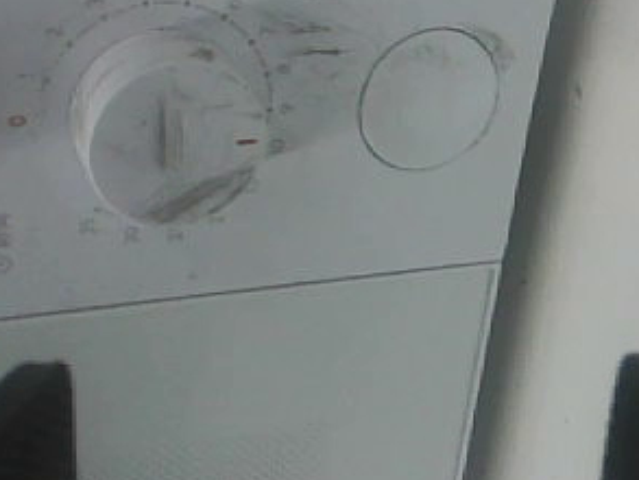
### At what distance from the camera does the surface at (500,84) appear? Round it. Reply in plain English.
It's roughly 25 centimeters from the lens.

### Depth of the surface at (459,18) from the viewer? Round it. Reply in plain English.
Depth: 24 centimeters.

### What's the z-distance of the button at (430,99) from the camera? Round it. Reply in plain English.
I'd estimate 25 centimeters.

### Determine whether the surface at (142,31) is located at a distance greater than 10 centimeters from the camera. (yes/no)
Yes

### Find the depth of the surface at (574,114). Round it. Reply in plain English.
The depth is 27 centimeters.

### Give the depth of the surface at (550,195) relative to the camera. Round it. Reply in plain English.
Somewhere near 29 centimeters.

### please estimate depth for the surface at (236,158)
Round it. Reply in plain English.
The camera is 22 centimeters from the surface at (236,158).

